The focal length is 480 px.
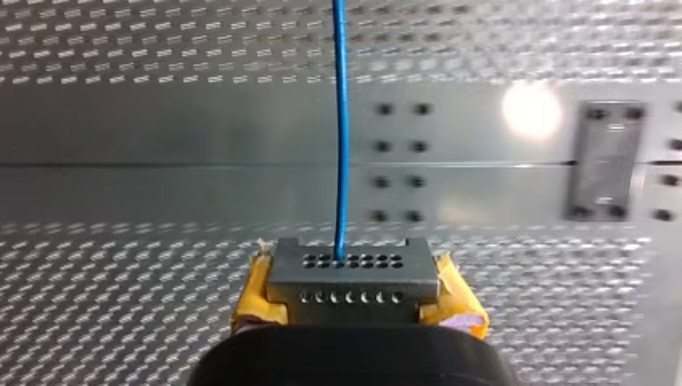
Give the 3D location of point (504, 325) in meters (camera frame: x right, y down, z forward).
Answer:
(0.147, 0.109, 0.443)

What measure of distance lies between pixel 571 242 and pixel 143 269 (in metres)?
0.377

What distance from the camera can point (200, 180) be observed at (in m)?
0.413

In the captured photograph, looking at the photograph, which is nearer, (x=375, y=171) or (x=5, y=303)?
(x=375, y=171)

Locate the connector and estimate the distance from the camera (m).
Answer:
[351, 279], 0.117 m

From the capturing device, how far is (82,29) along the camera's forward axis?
15.15 inches

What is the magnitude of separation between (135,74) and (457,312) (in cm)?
36.4

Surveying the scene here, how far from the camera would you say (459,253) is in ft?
1.398

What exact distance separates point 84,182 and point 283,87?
190 millimetres

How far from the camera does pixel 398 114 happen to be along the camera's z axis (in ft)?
1.301

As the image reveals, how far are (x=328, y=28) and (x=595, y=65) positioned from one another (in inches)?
8.37

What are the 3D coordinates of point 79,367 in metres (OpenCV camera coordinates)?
(-0.248, 0.152, 0.458)

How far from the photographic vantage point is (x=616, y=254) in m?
0.424

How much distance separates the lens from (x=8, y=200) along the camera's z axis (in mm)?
420

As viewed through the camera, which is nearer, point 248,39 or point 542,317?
point 248,39

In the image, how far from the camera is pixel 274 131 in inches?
15.82

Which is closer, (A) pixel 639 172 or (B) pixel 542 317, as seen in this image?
(A) pixel 639 172

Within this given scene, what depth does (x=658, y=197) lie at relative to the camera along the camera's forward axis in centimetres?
41.0
